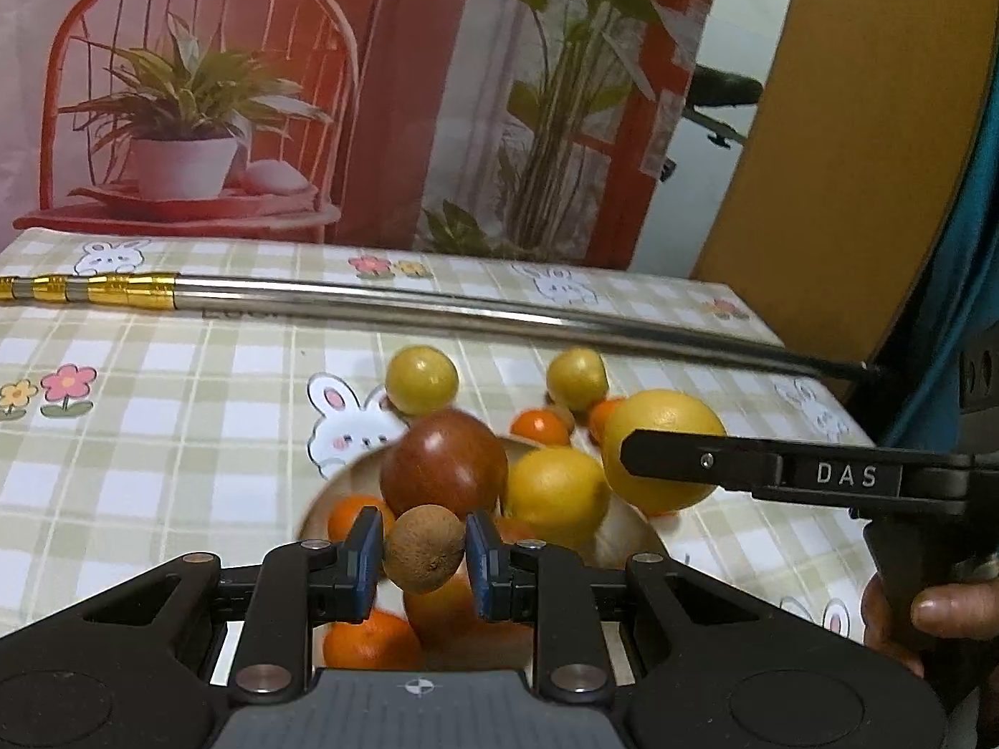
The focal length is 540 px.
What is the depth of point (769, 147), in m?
0.601
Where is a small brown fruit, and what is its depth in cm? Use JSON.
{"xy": [425, 540], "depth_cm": 13.5}
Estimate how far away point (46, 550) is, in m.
0.222
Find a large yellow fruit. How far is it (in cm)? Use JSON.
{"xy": [557, 489], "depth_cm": 24.7}
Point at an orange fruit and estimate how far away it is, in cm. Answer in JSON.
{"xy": [385, 644], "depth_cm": 18.2}
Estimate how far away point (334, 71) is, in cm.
60.5
